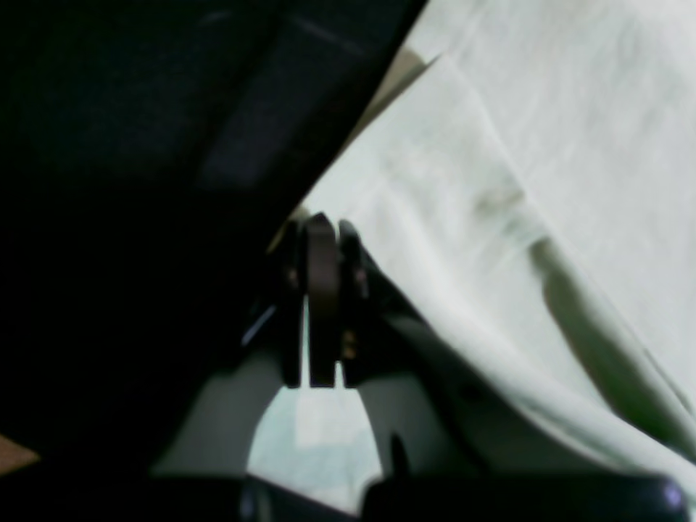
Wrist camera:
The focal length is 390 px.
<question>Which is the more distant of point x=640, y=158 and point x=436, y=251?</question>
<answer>Point x=640, y=158 is more distant.</answer>
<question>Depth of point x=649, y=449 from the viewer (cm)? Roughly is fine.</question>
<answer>About 16 centimetres.</answer>
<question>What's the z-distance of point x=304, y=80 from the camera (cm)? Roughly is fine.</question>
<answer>It's roughly 13 centimetres from the lens.</answer>
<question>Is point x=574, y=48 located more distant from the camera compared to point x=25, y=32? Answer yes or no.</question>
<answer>yes</answer>
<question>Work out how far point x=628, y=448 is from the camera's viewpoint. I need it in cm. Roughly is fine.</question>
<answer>The depth is 16 centimetres.</answer>
